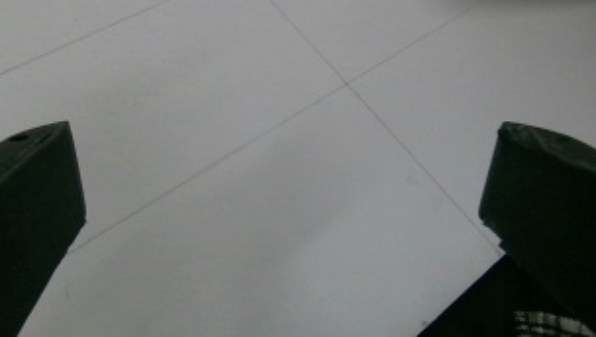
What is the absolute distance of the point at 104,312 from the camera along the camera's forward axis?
6.02 inches

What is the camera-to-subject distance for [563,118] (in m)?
0.239

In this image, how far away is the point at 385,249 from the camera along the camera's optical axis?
187 mm

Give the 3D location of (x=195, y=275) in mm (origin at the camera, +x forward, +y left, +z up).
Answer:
(166, 41, -43)

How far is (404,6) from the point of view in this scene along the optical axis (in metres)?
0.252

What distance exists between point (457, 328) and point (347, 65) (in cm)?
13.4

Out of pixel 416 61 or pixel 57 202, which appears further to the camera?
pixel 416 61

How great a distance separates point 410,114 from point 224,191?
0.336ft

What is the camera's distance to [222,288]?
16.6cm

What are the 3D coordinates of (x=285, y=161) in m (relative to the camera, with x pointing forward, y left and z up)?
(0.196, 0.006, 0.003)

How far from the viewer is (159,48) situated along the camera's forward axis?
0.684ft

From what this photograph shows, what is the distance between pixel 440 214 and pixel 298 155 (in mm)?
69

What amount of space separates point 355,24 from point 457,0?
69mm

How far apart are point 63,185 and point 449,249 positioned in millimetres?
163

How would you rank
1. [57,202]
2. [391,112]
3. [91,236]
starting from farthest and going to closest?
[391,112], [91,236], [57,202]

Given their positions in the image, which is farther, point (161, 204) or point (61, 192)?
point (161, 204)

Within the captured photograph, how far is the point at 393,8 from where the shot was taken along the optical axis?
250 millimetres

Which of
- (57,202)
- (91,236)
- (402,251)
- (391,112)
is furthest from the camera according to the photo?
(391,112)

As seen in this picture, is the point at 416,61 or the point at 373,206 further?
the point at 416,61

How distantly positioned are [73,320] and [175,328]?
0.125 feet

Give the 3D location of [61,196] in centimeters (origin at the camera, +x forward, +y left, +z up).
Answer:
(8.0, 4.7, -0.6)

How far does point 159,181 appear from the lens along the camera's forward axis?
0.179 m

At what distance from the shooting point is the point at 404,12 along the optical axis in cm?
25.0
